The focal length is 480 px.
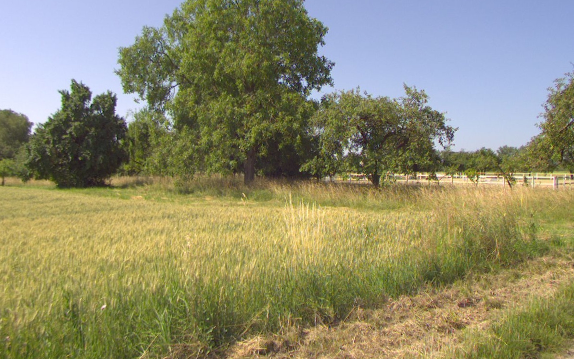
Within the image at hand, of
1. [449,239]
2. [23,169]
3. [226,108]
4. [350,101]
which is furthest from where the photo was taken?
[23,169]

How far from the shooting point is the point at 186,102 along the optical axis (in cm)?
3116

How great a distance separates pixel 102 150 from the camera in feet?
107

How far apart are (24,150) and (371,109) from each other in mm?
25013

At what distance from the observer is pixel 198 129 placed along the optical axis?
30.6 metres

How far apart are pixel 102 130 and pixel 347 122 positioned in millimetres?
18533

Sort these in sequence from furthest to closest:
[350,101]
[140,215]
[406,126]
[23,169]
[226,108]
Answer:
1. [23,169]
2. [226,108]
3. [406,126]
4. [350,101]
5. [140,215]

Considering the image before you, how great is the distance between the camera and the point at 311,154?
31.2 metres

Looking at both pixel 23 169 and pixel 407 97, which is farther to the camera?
pixel 23 169

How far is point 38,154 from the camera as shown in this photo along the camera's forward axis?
104ft

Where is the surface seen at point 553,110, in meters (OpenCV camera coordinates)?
(10.39, -2.62, 19.58)

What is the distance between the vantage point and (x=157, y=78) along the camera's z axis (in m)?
31.3

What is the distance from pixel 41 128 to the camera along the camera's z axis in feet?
113

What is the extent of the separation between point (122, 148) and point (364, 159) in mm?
21416

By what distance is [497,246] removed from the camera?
7.37 m

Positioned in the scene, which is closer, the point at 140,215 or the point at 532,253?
the point at 532,253

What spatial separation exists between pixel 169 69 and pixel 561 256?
2829 centimetres

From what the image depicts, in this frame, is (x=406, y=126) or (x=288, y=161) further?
(x=288, y=161)

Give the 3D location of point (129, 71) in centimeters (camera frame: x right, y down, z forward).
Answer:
(-1054, -692, 3109)

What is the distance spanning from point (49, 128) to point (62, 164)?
260 cm

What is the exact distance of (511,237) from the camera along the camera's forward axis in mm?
7918

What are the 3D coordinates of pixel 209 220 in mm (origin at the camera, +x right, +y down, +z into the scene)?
(-1580, 794, 9586)

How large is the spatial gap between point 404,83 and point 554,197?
8.43 meters
